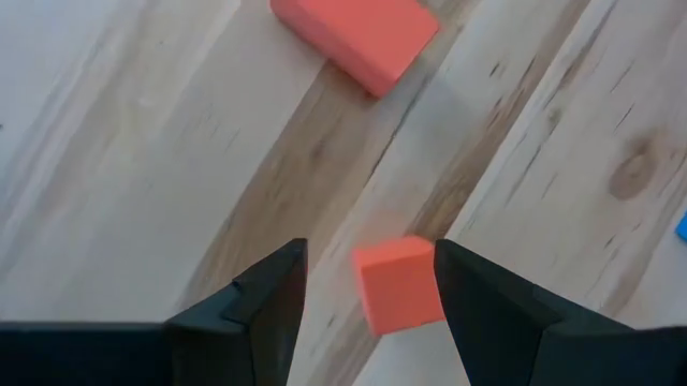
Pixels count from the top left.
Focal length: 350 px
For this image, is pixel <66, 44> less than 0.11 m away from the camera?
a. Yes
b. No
b
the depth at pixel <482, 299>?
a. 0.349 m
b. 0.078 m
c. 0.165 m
b
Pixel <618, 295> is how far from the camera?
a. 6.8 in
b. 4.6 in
a
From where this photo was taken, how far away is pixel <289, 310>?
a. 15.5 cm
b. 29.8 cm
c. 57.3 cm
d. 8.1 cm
d
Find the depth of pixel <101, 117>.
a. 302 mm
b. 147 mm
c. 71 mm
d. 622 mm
b
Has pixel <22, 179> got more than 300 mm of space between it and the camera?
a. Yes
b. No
b
